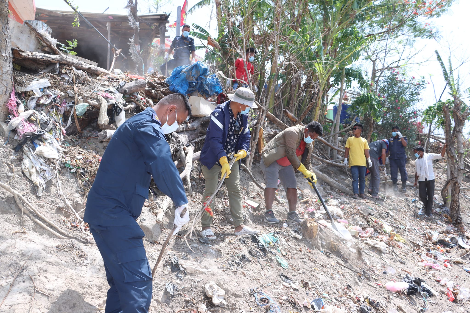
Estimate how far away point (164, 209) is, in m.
3.90
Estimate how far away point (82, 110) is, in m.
4.37
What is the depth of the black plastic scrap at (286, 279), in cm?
332.4
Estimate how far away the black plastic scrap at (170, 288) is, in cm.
266.8
